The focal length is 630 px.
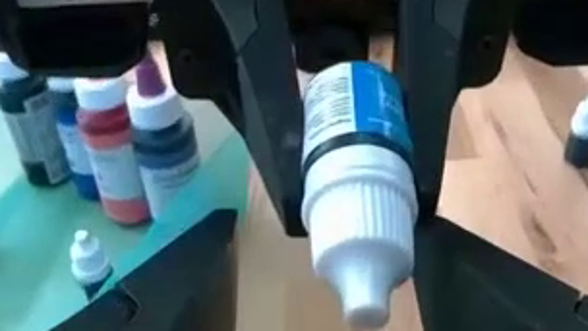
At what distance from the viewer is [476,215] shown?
374mm

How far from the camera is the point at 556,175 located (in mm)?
400

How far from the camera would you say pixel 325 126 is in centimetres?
10.0

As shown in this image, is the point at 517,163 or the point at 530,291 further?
the point at 517,163

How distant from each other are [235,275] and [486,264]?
3.7cm

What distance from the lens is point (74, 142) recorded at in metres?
0.381

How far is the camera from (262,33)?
0.399ft

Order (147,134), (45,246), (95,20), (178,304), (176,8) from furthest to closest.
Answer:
1. (45,246)
2. (147,134)
3. (95,20)
4. (176,8)
5. (178,304)

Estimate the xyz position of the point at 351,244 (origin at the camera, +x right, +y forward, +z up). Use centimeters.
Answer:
(0.7, 8.3, -1.0)

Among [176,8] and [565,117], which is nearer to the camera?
[176,8]

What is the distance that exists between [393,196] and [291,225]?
2.2 cm

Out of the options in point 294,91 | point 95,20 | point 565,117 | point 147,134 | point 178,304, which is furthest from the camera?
point 565,117

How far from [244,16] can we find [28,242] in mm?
308

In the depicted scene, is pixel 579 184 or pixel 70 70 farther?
pixel 579 184

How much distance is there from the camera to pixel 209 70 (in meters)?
0.161

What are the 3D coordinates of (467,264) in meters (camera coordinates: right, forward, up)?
(0.023, 0.086, -0.013)

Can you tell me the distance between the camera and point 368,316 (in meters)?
0.083

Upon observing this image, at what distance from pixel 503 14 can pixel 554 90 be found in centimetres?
37.2

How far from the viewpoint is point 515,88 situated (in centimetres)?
49.7

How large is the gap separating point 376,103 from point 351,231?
26mm

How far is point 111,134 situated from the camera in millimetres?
346

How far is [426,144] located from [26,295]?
0.987 feet

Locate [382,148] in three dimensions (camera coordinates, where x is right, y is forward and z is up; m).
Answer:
(0.013, 0.094, 0.003)
